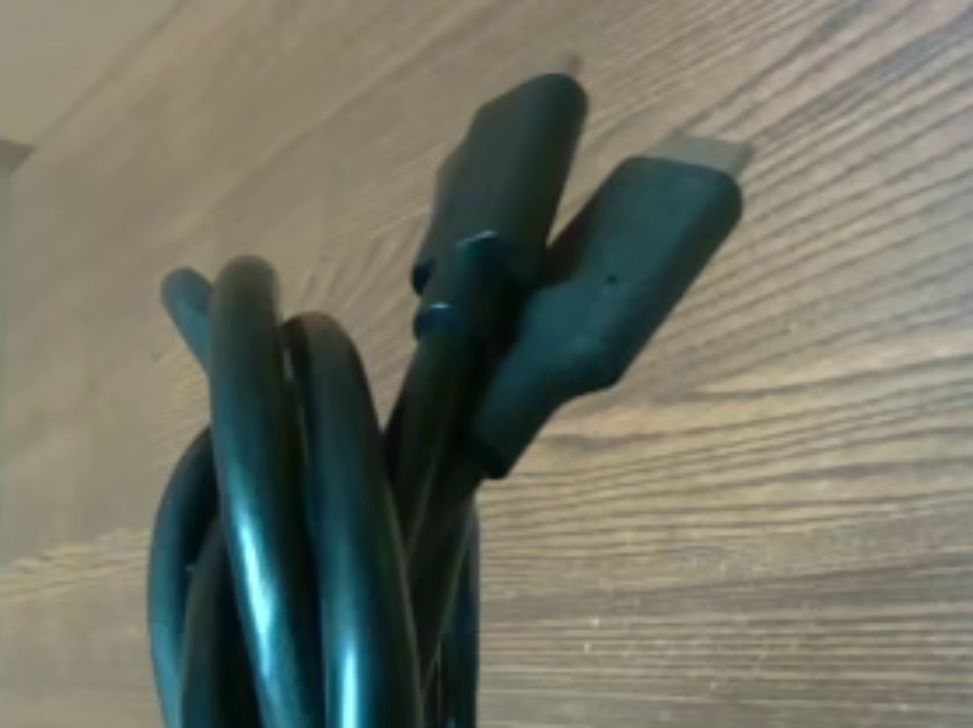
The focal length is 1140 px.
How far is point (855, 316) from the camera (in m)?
0.369
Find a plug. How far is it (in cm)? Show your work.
Pixel: (628, 257)
Opposite edges: (546, 260), (649, 338)
Span in pixels = √((649 - 546)² + (338 - 260)²) = 129 px
True span ≈ 1.2 cm
Depth = focal length × true span / span in pixels = 1140 × 1.2 / 129 = 10.6 cm
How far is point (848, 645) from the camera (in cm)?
36.3
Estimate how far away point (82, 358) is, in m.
0.863
